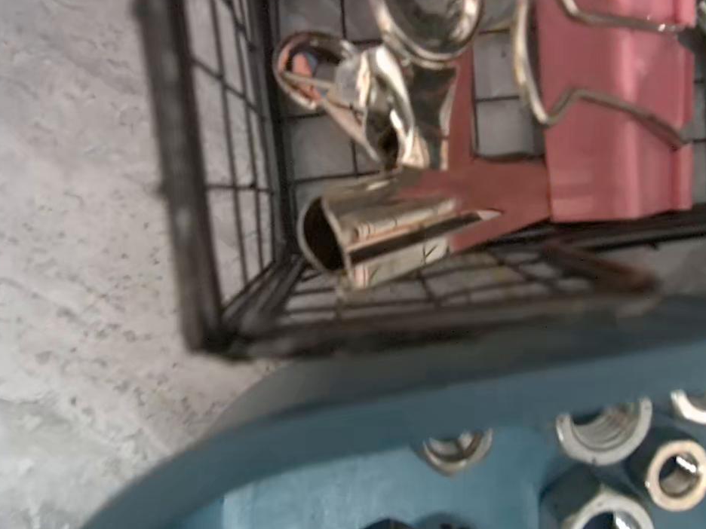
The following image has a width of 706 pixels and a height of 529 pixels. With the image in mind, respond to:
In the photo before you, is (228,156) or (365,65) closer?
(365,65)

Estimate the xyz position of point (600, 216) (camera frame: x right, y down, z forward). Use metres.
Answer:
(0.051, -0.009, 0.100)

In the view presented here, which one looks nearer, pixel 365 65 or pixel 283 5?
pixel 365 65

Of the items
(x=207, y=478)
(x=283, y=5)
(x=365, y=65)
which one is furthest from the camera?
(x=283, y=5)

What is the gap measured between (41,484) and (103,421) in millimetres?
20

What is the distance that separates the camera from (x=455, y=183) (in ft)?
0.311

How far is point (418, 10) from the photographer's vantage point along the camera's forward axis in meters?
0.088

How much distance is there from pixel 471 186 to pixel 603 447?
6.7 centimetres

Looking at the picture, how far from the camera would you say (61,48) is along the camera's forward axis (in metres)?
0.111

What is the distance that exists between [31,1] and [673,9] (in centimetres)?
13.2

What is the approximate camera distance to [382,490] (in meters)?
0.122

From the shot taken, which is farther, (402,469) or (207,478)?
(402,469)

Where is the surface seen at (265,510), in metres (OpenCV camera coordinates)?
(-0.020, 0.054, 0.120)

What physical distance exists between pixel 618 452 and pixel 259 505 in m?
0.084

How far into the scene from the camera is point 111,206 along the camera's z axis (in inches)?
4.54

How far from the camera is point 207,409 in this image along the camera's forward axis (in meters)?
0.122

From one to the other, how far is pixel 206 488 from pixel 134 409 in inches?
2.97

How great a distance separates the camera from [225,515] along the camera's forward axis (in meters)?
0.120

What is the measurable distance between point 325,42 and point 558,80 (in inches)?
1.90

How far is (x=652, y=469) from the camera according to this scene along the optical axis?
0.118 meters

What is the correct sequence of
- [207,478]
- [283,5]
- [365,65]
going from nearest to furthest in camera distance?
1. [207,478]
2. [365,65]
3. [283,5]

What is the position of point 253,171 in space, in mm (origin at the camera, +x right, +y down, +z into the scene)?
(-22, -19, 115)

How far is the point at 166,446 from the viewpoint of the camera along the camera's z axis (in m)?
0.122
